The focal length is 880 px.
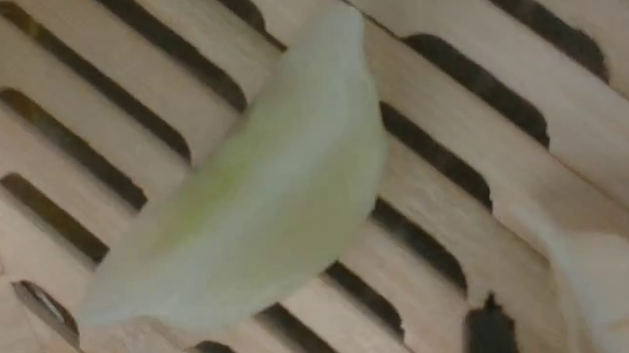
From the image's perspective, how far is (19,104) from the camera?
0.175 meters

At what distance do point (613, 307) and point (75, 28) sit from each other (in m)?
0.108

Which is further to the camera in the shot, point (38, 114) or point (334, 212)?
point (38, 114)

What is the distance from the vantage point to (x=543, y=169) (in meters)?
0.142

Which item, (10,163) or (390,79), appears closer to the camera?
(390,79)

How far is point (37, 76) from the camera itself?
6.82 inches

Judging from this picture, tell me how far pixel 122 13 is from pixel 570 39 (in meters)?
0.081

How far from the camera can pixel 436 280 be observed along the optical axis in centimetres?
15.2

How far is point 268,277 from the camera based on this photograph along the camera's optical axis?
14.8 cm

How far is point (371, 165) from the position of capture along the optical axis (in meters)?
0.145

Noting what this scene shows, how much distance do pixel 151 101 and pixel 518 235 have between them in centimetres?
7.0

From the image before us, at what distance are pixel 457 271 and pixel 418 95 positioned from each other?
0.102ft

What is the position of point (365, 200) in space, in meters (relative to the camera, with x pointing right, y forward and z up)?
(0.009, 0.147, -0.004)

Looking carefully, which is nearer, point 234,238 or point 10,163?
point 234,238

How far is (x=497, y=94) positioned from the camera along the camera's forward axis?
144 millimetres

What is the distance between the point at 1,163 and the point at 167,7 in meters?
0.049

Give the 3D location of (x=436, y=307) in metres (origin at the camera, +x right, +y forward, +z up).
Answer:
(0.021, 0.152, -0.023)

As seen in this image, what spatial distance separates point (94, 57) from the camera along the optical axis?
0.168 meters

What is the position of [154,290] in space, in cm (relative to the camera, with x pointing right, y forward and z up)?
(-2.7, 14.9, -1.9)

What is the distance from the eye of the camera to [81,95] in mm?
170
